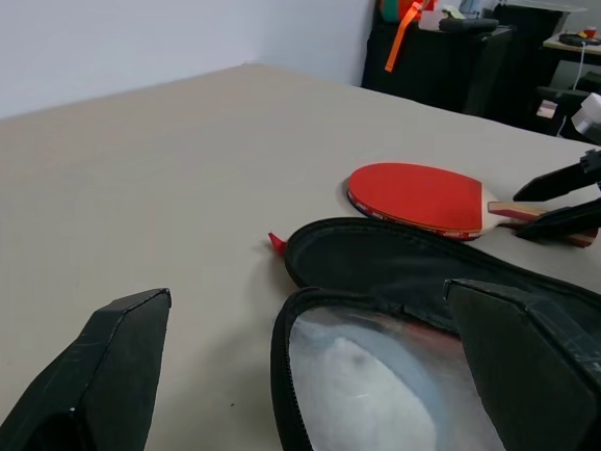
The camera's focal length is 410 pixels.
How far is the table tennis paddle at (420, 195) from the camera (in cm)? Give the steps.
Physical size ≈ 15.4 cm
Opposite edges: (349, 177), (516, 221)
Apparent size = sqrt((516 - 349)^2 + (221 - 177)^2) = 173 px
Distance from the camera = focal length * physical size / apparent size = 410 * 15.4 / 173 = 36.5 cm
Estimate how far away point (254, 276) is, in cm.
28.7
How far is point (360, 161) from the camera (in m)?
0.47
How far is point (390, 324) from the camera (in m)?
0.20
